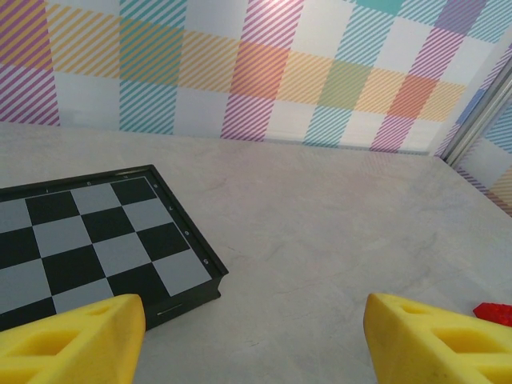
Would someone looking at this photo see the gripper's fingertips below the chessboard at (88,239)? yes
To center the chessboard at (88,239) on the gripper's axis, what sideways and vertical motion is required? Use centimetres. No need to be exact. 15 to the left and 9 down
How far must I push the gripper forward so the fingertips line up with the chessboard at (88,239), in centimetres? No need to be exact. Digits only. 17
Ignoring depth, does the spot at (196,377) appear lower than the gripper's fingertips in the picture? yes
